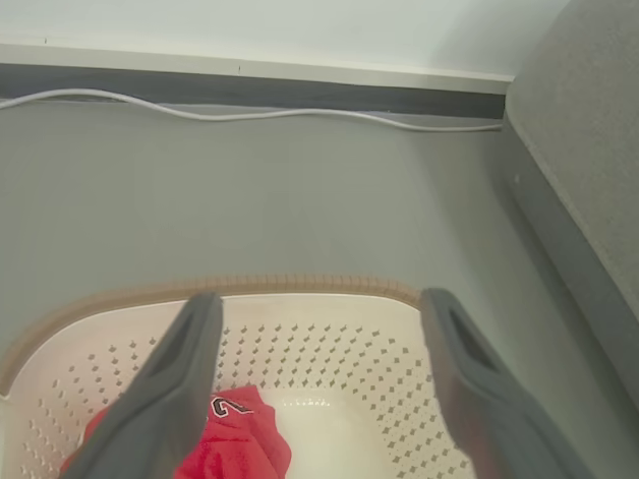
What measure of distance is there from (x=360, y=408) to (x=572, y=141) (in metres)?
0.353

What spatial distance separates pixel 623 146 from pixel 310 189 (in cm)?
34.2

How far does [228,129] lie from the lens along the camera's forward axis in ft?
2.163

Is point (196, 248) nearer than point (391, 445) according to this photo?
No

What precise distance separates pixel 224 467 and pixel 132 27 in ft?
1.607

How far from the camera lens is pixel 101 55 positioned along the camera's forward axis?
58.7cm

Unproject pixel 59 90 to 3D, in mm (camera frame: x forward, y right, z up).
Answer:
(604, -310, 179)

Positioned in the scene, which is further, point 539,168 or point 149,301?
point 539,168

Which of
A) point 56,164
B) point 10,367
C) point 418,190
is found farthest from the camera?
point 418,190

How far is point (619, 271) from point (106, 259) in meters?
0.505

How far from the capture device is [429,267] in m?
0.598

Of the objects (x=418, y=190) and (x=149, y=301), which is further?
(x=418, y=190)

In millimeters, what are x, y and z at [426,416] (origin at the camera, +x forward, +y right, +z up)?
(371, 83, -136)

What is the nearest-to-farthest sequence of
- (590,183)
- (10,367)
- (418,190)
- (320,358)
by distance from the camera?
1. (10,367)
2. (320,358)
3. (590,183)
4. (418,190)

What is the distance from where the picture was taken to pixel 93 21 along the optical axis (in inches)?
22.22

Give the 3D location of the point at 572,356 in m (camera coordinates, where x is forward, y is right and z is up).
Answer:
(0.563, 0.297, -0.137)

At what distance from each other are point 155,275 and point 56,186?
0.157 metres

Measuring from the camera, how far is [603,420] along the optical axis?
51.9 cm

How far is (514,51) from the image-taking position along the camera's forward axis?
2.401 feet

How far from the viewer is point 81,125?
0.605m

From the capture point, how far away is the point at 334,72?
26.84 inches

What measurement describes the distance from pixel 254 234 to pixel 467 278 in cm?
26.2

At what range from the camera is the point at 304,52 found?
0.659 m
